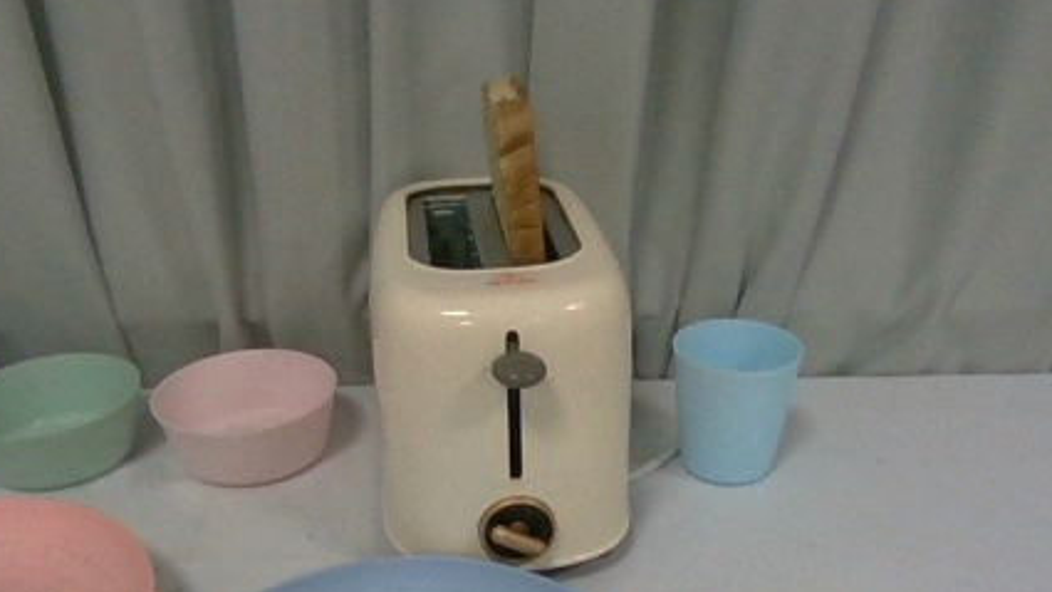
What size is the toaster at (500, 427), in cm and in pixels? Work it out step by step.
True size ~ 17.8 cm
Edges: (500, 231), (500, 561)
Size in the image = 561 - 231 = 330 px
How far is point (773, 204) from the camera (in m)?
0.639
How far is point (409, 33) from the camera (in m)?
0.574
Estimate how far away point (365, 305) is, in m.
0.675
